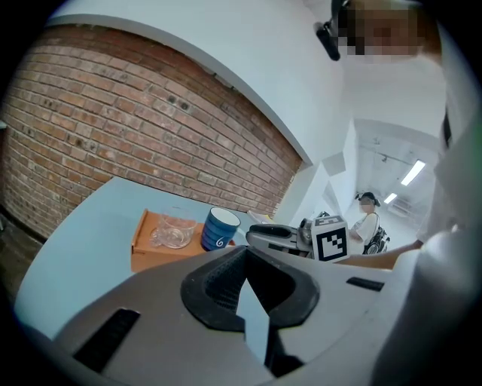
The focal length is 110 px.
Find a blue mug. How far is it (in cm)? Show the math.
Location: (221, 224)
Edge pixels: (204, 224), (231, 237)
Size in pixels = √((231 - 204)² + (237 - 224)²) = 30 px
Real size ≈ 6.4 cm
Depth = focal length · real size / size in pixels = 110 · 6.4 / 30 = 23.5 cm
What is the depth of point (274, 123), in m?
0.649
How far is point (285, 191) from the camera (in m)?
1.067
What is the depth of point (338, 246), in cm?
13.7
